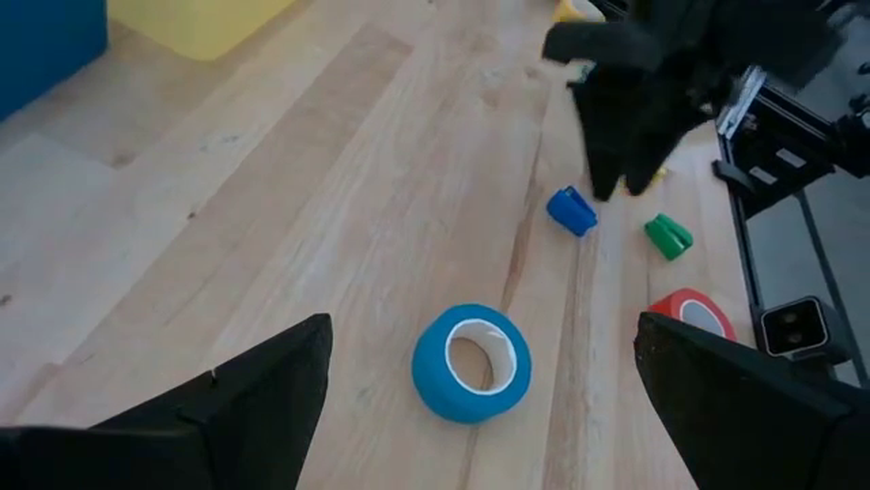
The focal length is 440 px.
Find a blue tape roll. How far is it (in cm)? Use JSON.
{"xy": [466, 406], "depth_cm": 21.9}
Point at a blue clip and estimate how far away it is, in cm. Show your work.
Position in the image: (568, 210)
Opposite edges: (554, 194), (589, 228)
Apparent span = √((589 − 554)² + (228 − 194)²) = 49 px
Physical span ≈ 3.8 cm
Depth = focal length × physical span ÷ apparent span = 440 × 3.8 ÷ 49 = 34.1 cm
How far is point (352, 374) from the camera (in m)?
0.228
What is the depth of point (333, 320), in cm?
24.0
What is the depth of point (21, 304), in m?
0.191
